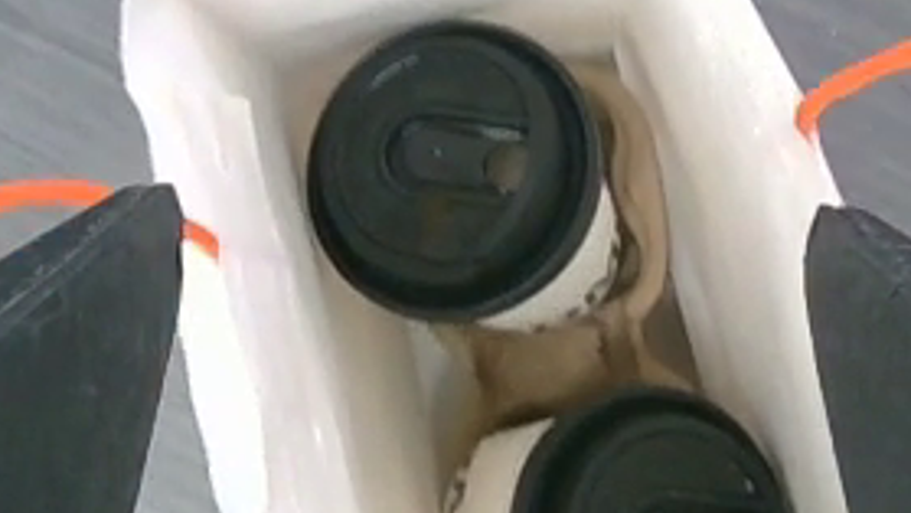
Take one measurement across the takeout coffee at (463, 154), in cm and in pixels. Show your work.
Physical size ≈ 8.5 cm
Endpoints: (463, 24), (463, 321)
Apparent size = 321 − 24 = 297 px
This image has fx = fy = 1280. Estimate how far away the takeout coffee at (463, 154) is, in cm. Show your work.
Distance from the camera = focal length × physical size ÷ apparent size = 1280 × 8.5 ÷ 297 = 36.6 cm
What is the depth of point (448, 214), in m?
0.358
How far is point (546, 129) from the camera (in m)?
0.361
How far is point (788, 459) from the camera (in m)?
0.366
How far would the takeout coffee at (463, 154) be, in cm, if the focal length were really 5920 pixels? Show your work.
Distance from the camera = focal length × physical size ÷ apparent size = 5920 × 8.5 ÷ 297 = 169.4 cm
